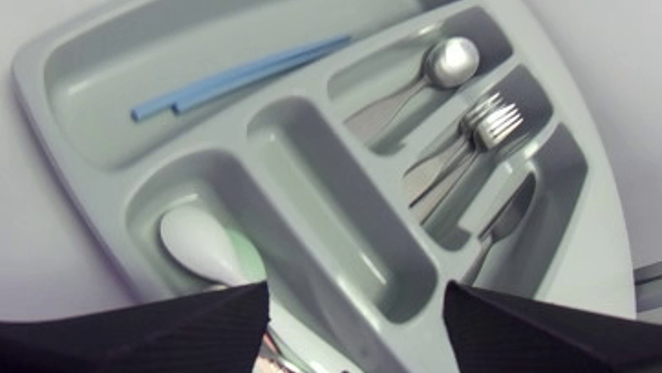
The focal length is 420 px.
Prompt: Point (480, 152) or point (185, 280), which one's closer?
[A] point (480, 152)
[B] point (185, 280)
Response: B

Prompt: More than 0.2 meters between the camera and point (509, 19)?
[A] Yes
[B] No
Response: A

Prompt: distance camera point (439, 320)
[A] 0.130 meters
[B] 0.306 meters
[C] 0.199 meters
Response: C

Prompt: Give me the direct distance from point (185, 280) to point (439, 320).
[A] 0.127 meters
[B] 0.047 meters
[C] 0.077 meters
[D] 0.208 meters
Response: A

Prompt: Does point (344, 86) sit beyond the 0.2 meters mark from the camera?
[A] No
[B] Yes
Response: B

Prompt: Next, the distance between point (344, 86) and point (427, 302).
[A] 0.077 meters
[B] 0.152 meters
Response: B

